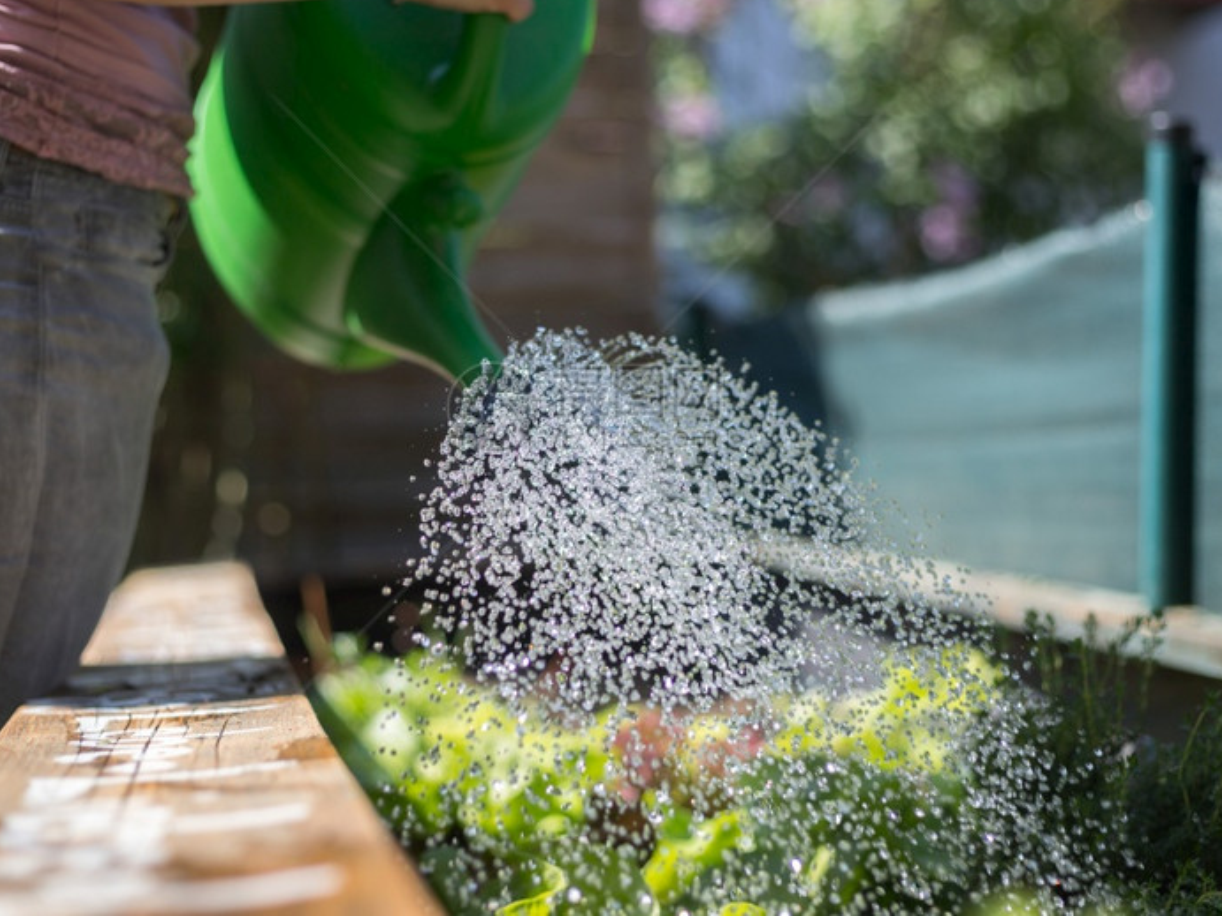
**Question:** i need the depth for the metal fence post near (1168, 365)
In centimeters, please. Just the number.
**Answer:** 289.6

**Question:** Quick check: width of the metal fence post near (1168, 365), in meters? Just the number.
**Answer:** 0.071

